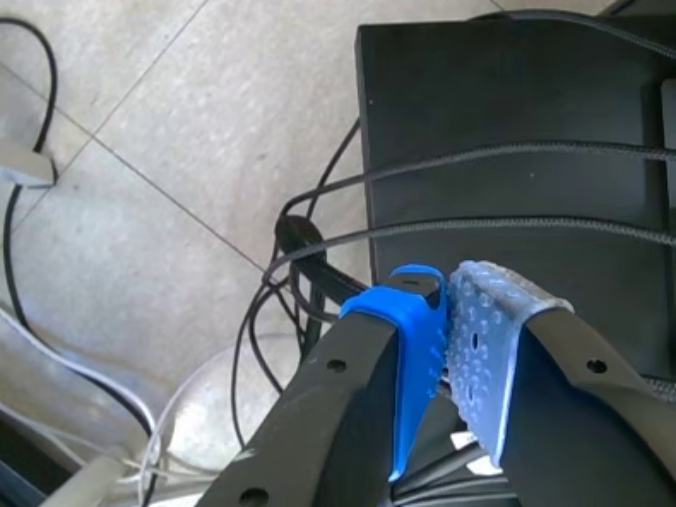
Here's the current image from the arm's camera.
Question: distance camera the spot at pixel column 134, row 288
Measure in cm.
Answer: The spot at pixel column 134, row 288 sits about 81.7 cm away.

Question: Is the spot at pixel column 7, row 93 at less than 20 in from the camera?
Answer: nope

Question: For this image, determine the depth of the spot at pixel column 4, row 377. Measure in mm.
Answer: Maybe 809 mm.

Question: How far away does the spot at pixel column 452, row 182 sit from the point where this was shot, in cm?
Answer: The spot at pixel column 452, row 182 sits about 34.6 cm away.

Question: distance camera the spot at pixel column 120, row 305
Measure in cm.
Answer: 81.7 cm, roughly.

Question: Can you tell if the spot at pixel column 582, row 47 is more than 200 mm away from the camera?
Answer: yep

